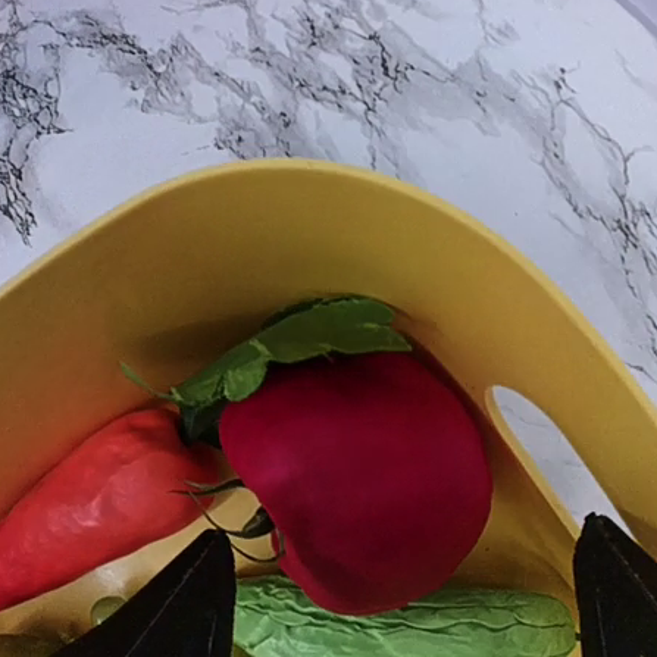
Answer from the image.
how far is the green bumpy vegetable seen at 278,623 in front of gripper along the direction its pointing 1.5 cm
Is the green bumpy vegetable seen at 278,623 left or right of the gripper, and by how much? 3.8 cm to the left
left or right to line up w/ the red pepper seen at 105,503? Left
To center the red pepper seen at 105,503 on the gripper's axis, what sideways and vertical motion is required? 9.0 cm to the left, then 2.6 cm down
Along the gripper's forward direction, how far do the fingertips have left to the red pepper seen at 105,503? 2.9 cm
